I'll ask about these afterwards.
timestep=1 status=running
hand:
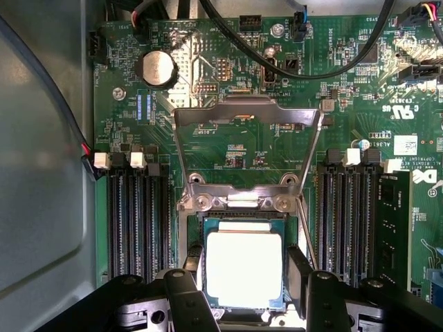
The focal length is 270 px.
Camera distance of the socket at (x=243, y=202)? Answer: 6.2 in
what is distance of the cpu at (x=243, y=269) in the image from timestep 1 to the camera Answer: 5.9 in
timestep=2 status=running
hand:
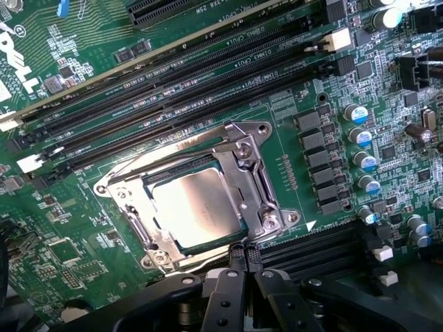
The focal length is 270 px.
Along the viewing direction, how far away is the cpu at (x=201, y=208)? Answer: 5.8 in
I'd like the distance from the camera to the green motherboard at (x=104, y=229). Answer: 6.4 in
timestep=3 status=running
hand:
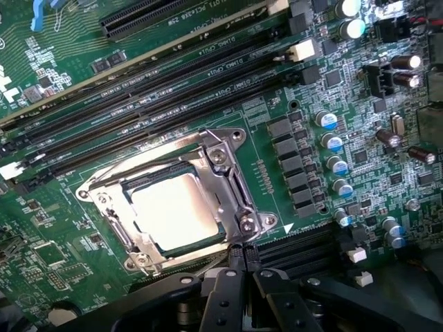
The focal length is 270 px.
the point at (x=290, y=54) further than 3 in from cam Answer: Yes
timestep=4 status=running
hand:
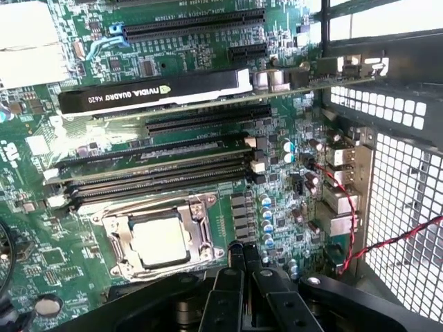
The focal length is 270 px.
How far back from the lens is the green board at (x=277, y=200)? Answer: 9.2 in
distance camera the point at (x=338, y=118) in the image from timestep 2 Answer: 5.3 in
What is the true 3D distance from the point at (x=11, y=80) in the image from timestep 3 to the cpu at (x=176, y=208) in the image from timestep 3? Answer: 4.1 in
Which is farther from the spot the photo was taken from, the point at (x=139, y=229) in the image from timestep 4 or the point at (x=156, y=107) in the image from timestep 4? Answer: The point at (x=139, y=229) in the image from timestep 4
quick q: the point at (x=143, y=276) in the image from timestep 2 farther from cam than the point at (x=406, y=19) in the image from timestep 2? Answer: Yes
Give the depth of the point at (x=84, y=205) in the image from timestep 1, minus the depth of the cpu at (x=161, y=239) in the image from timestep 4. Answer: -2.6 in
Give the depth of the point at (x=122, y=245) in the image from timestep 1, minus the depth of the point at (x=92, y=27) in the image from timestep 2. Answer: 1.8 in
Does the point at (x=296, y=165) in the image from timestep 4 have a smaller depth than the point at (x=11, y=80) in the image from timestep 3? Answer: No
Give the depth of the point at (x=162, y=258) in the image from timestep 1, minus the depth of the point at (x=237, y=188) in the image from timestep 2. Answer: 0.9 in
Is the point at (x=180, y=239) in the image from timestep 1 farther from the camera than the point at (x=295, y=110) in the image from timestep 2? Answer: Yes
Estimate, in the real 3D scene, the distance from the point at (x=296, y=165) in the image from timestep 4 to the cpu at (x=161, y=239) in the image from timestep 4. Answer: 5.0 in
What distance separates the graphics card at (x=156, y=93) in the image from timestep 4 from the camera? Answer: 4.8 in
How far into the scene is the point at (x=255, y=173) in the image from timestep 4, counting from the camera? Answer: 8.1 in
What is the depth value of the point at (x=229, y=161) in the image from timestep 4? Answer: 8.3 in
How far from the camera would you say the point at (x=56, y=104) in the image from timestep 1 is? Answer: 5.3 in
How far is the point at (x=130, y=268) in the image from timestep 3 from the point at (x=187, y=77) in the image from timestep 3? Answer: 5.0 in
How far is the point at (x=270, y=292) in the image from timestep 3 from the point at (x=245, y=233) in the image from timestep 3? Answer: 2.7 in
